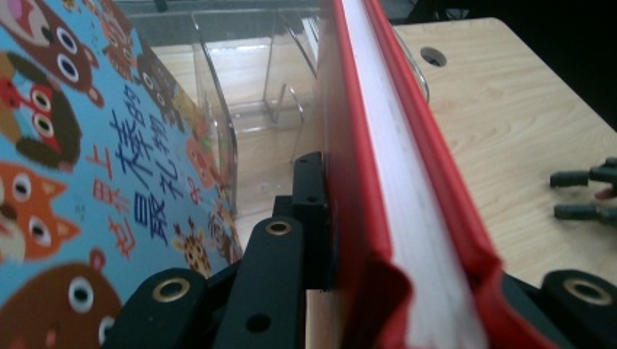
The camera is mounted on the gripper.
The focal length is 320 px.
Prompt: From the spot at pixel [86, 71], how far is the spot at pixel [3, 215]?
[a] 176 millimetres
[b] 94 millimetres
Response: b

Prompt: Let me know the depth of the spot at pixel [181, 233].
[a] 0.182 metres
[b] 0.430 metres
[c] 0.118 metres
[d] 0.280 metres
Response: a

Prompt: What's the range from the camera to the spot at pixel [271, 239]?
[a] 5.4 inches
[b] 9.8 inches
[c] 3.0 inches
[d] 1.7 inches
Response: c

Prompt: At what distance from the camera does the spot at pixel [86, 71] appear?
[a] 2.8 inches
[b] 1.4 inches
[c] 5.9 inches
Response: c

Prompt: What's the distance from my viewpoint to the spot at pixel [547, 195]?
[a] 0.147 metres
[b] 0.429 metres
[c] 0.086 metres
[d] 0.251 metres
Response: b

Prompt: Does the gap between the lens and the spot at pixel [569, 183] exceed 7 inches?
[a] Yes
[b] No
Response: a

